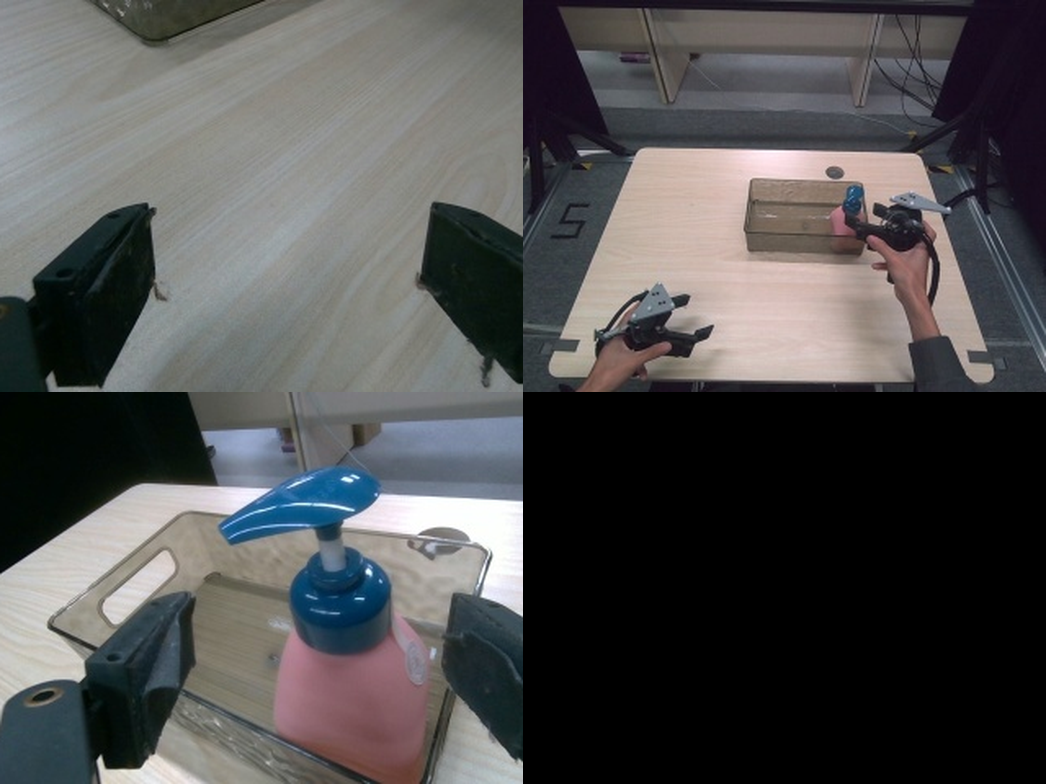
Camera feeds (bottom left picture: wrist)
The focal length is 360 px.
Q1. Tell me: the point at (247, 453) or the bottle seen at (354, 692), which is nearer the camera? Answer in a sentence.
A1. I'd say the bottle seen at (354, 692).

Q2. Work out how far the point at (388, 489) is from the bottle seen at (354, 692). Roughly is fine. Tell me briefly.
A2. Around 6 feet.

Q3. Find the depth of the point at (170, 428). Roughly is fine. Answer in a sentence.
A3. The camera is 4 feet from the point at (170, 428).

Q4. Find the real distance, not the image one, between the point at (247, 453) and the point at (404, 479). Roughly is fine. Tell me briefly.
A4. Just about 4 feet.

